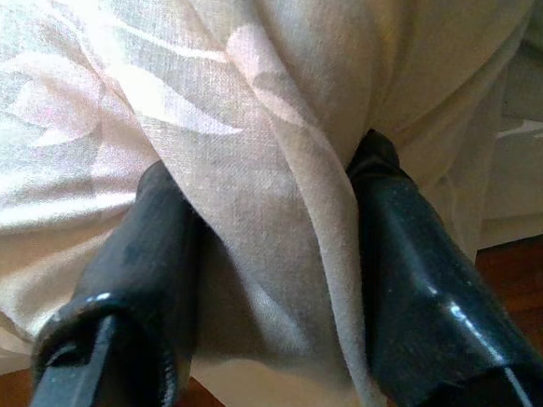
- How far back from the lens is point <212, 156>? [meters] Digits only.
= 0.063
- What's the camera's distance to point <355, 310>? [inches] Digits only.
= 2.4
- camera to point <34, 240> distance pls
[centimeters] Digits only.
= 9.1
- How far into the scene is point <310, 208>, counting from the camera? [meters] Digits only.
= 0.061
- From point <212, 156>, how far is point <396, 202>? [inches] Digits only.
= 1.2
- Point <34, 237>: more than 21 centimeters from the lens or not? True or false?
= false
